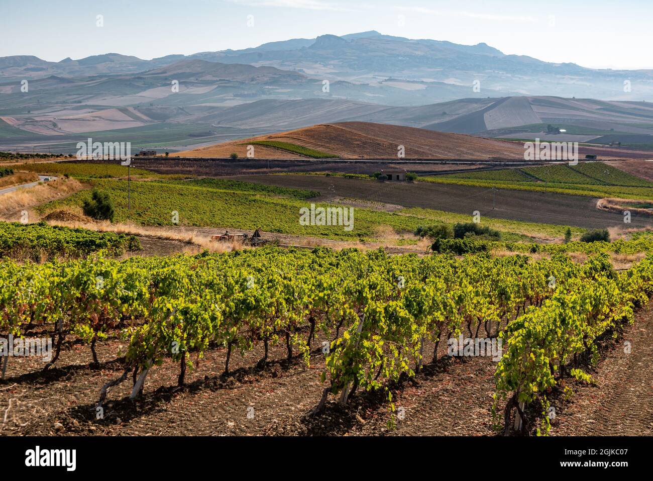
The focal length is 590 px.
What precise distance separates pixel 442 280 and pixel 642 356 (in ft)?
35.1

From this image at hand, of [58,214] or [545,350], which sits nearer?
[545,350]

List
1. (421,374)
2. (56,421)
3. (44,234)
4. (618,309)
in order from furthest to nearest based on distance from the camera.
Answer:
(44,234)
(618,309)
(421,374)
(56,421)

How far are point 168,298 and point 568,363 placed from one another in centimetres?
1871

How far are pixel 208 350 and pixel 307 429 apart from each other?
996 cm

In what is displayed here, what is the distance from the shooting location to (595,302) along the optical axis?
28875mm

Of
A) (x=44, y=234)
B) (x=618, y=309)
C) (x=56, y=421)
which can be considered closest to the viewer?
(x=56, y=421)

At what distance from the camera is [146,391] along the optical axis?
21.6 m

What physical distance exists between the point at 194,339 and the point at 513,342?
1133cm

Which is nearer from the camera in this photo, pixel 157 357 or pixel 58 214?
pixel 157 357

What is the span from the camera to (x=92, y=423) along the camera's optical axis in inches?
716

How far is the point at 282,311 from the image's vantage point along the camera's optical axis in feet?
87.9

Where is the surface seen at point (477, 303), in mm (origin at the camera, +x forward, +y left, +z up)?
(31047, -7957, -3337)

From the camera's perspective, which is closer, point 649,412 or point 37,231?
point 649,412

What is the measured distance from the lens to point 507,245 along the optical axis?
7500 centimetres

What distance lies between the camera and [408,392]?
23.5 meters

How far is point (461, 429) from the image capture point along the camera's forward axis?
2016cm

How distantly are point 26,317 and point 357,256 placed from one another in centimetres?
2676

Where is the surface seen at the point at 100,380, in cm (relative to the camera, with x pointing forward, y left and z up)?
(2214, 851, -527)

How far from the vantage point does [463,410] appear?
2186cm

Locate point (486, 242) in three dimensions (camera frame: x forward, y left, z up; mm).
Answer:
(72375, -19723, -185)

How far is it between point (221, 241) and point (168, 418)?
49.0 metres

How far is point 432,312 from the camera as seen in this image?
89.2ft
